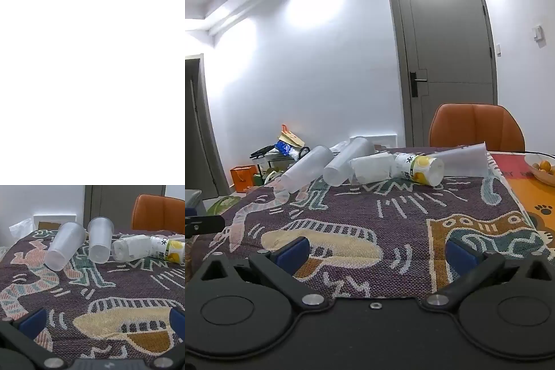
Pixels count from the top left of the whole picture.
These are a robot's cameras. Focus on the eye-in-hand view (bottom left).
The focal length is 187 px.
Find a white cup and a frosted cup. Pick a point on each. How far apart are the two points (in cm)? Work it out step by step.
White cup: pixel (131, 247), depth ≈ 43.8 cm
Frosted cup: pixel (65, 249), depth ≈ 40.2 cm
Difference across the image ≈ 14.7 cm
Depth difference = 43.8 - 40.2 = 3.6 cm
Straight-line distance = sqrt(difference across the image^2 + depth difference^2) = sqrt(14.7^2 + 3.6^2) = 15.1 cm
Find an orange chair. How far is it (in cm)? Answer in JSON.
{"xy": [164, 214], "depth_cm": 103.4}
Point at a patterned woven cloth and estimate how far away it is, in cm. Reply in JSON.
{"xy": [135, 287], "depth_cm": 38.0}
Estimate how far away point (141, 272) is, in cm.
43.9
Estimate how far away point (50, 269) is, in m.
0.41
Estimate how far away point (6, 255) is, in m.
0.47
